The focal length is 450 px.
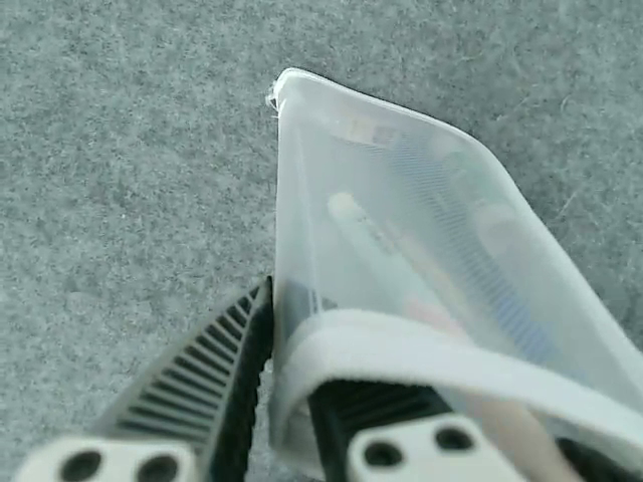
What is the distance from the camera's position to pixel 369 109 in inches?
11.04

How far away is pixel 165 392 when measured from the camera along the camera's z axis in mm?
88

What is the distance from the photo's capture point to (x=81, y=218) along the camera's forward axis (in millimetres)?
266

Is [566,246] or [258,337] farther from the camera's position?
[566,246]

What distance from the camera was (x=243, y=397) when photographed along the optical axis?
0.094 m

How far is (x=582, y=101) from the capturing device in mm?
302

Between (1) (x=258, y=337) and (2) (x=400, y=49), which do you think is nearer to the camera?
(1) (x=258, y=337)

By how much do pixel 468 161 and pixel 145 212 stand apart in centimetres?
20.4

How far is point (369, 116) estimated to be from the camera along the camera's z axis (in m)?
0.279

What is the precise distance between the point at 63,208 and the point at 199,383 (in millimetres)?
219

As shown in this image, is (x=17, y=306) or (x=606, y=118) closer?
(x=17, y=306)

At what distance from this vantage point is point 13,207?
0.261 meters

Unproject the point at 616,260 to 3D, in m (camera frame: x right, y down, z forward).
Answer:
(0.192, 0.011, 0.296)

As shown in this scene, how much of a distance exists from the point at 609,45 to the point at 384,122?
0.168 metres

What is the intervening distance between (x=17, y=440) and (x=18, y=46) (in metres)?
0.228

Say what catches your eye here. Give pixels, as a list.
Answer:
- clear pouch (401,202)

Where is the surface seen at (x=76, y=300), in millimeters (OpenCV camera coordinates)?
(-143, 33, 266)

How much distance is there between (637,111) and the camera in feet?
1.009
